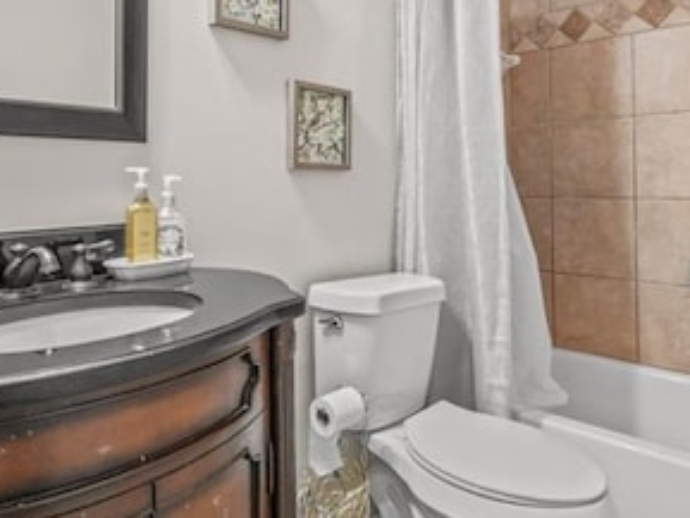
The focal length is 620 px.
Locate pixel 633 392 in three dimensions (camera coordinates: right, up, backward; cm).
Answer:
(108, -48, -243)

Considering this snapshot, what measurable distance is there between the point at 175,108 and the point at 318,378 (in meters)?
0.82

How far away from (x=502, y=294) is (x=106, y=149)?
3.96 ft

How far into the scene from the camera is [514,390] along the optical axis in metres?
1.97

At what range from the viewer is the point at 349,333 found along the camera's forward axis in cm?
168

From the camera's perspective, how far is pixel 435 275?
200 centimetres

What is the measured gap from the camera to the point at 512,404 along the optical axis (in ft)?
6.45

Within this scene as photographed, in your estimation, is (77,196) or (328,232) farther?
(328,232)

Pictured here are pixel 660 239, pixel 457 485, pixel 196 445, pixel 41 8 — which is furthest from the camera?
pixel 660 239

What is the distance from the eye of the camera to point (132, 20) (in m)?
1.28

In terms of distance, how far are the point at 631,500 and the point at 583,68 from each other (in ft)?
5.28

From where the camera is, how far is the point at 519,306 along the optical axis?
198cm

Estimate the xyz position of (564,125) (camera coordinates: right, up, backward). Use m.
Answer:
(0.92, 0.58, -2.58)

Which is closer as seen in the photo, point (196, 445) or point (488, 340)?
point (196, 445)

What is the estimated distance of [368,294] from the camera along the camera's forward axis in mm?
1643

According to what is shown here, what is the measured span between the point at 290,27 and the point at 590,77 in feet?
4.73

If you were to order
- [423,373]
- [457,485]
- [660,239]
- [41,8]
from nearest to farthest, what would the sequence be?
[41,8], [457,485], [423,373], [660,239]

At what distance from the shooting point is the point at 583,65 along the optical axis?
98.3 inches

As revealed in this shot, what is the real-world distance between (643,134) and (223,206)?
1.73 meters

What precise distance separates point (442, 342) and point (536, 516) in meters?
0.74

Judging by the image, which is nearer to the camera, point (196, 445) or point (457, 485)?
point (196, 445)

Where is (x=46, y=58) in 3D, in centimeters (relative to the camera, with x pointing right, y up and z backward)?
(-60, 41, -118)

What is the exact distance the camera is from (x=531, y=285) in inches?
77.5
